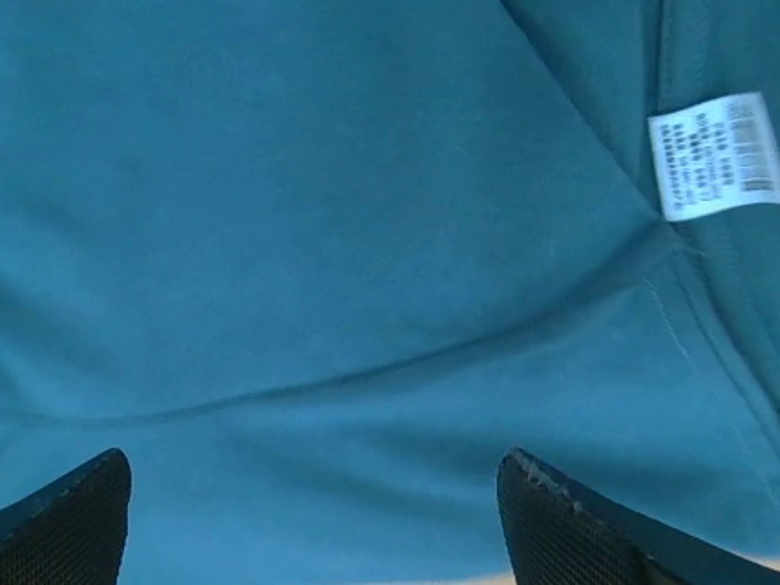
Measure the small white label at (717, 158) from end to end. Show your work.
Real size ≈ 2.5 cm
Edge pixels: (708, 103), (727, 209)
Size in the image = √((727 - 708)² + (209 - 103)²) = 108 px
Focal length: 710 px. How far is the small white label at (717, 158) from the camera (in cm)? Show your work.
Distance from the camera = focal length · real size / size in the image = 710 · 2.5 / 108 = 16.4 cm
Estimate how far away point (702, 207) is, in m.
0.169
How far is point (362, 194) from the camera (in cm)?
18.3
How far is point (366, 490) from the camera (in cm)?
22.3
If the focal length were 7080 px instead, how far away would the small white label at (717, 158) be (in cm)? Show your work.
Distance from the camera = focal length · real size / size in the image = 7080 · 2.5 / 108 = 163.9 cm
